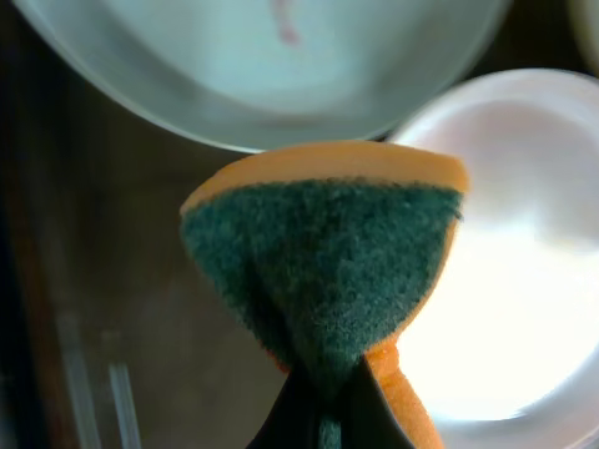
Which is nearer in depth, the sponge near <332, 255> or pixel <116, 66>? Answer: sponge near <332, 255>
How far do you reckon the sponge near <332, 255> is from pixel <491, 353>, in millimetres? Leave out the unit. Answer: 162
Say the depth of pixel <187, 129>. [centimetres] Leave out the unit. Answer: 16.6
